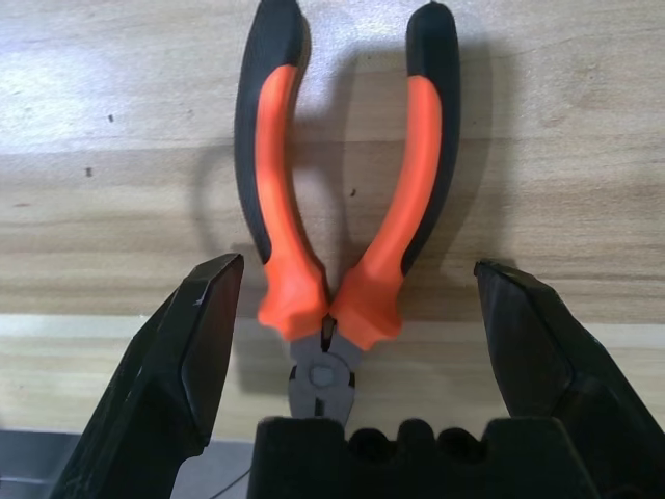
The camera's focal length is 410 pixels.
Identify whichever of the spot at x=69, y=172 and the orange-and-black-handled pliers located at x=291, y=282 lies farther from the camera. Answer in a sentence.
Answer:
My answer is the spot at x=69, y=172.
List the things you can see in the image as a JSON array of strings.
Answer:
["pliers with orange and black handles", "black gripper fingers", "wood-grain surface"]
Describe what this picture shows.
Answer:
A pair of pliers with orange and black handles lies open on a light wood-grain surface, with the black fingers of a gripper reaching in from the bottom and sides.
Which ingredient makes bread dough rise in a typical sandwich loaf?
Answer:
Yeast
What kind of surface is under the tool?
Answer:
A light wood-grain surface
